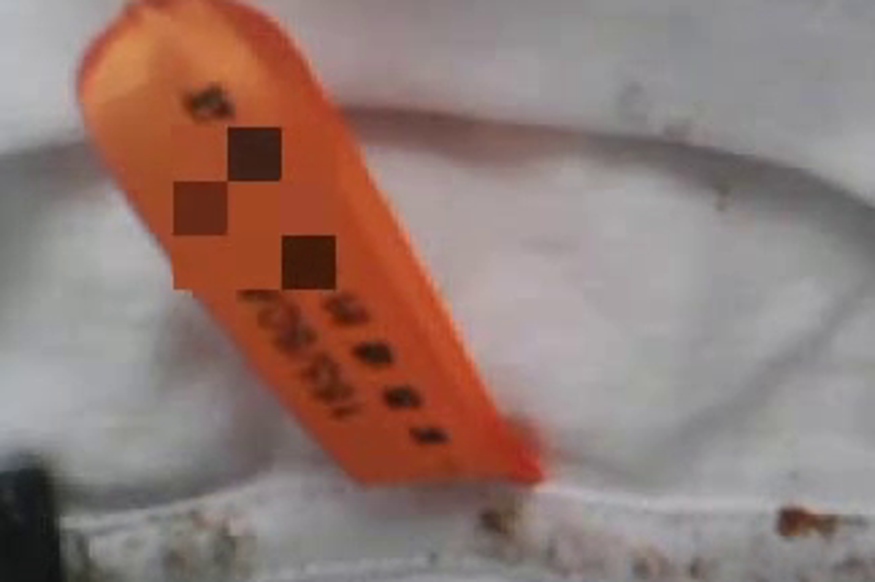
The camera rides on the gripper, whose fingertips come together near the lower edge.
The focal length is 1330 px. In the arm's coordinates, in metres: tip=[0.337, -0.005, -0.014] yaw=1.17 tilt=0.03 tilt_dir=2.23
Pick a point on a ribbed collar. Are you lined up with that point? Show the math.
Ribbed collar: at (610, 577)
Where the gripper would land: (594, 535)
Error right in the picture ~ 0.002 m
Error up in the picture ~ -0.005 m
Picture right, in the arm's axes = (cos(yaw), sin(yaw)) = (cos(1.17), sin(1.17)) = (0.390, 0.921)
Picture up, in the arm's axes = (-sin(yaw), cos(yaw)) = (-0.921, 0.390)
Move = error right * picture right + error up * picture up = 0.002 * (0.390, 0.921) + (-0.005) * (-0.921, 0.390) = (0.005, 0.000) m
Goal = tip + move = (0.337, -0.005) + (0.005, 0.000) = (0.342, -0.005) m
Length of the move = sqrt(0.005**2 + 0.000**2) = 0.005 m
Lined up (within 0.02 m)? 0.005 < 0.02, so yes
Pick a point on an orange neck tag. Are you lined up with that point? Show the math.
Orange neck tag: at (302, 250)
Where the gripper would land: (594, 535)
Error right in the picture ~ -0.024 m
Error up in the picture ~ 0.032 m
Picture right, in the arm's axes = (cos(yaw), sin(yaw)) = (cos(1.17), sin(1.17)) = (0.390, 0.921)
Picture up, in the arm's axes = (-sin(yaw), cos(yaw)) = (-0.921, 0.390)
Move = error right * picture right + error up * picture up = -0.024 * (0.390, 0.921) + 0.032 * (-0.921, 0.390) = (-0.039, -0.010) m
Goal = tip + move = (0.337, -0.005) + (-0.039, -0.010) = (0.298, -0.015) m
Length of the move = sqrt((-0.039)**2 + (-0.010)**2) = 0.040 m
Lined up (within 0.02 m)? 0.040 >= 0.02, so no
